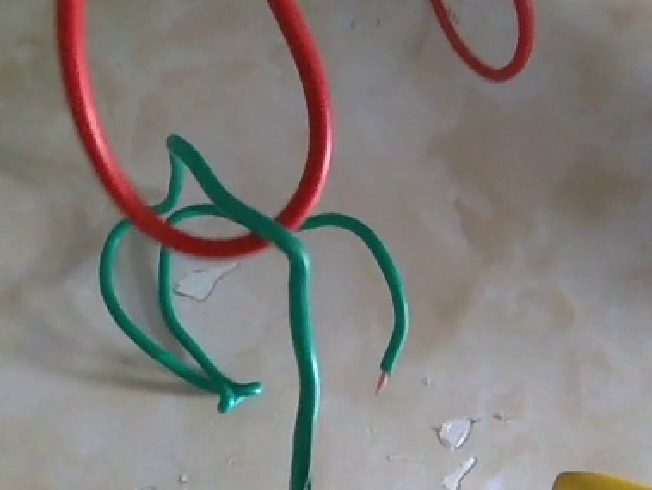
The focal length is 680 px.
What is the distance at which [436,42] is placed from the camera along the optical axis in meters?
0.202

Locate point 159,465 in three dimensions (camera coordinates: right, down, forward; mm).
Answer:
(-36, 48, 143)

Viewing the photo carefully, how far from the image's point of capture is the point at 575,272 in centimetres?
19.5

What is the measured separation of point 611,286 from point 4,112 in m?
0.167

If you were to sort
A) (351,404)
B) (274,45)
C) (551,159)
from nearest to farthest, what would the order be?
(351,404) → (274,45) → (551,159)

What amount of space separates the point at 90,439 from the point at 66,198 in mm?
55

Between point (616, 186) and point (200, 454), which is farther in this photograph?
point (616, 186)

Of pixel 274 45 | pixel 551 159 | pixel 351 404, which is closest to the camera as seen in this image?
pixel 351 404

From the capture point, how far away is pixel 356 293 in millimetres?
171

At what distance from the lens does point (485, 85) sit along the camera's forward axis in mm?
204

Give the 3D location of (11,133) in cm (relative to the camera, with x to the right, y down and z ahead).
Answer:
(-7.4, -2.6, 15.3)

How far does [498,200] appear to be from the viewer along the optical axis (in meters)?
0.193

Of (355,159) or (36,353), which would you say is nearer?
(36,353)

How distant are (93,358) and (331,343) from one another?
56mm

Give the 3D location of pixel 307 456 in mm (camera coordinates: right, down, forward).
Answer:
(-4, 47, 151)

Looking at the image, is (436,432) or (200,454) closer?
(200,454)

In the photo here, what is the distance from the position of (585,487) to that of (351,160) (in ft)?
0.361

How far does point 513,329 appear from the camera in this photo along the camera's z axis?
7.20 inches

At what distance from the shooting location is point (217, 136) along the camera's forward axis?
0.558 ft

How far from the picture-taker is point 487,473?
0.552ft

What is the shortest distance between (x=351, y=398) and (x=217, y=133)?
0.241 ft

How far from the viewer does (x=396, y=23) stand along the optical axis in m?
0.200

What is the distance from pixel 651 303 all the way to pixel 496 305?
51 millimetres
